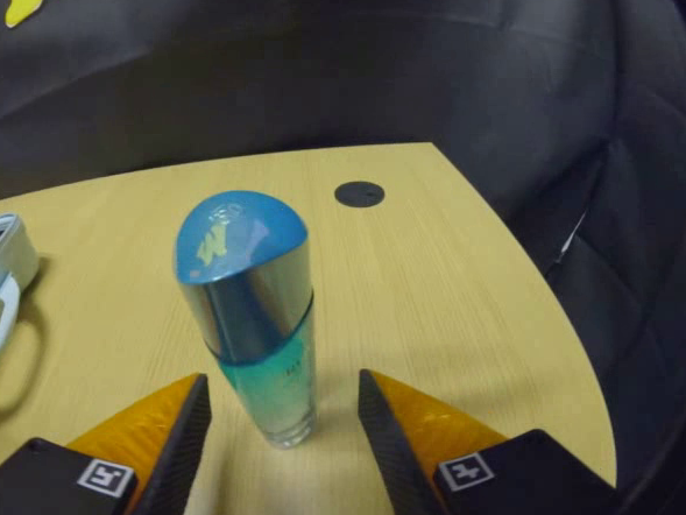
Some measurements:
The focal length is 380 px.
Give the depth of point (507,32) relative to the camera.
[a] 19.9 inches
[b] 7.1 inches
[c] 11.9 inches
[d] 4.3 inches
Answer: [a] 19.9 inches
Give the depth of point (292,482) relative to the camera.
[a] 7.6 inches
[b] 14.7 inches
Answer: [a] 7.6 inches
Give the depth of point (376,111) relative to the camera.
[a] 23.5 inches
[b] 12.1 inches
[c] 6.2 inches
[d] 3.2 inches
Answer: [a] 23.5 inches
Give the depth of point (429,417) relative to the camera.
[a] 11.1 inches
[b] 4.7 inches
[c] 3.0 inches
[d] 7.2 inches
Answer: [b] 4.7 inches
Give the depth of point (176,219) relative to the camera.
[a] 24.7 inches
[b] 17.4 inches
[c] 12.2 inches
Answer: [b] 17.4 inches
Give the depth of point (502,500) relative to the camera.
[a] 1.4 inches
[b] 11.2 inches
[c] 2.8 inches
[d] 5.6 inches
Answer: [c] 2.8 inches
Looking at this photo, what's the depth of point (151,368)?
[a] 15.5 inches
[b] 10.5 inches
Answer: [b] 10.5 inches
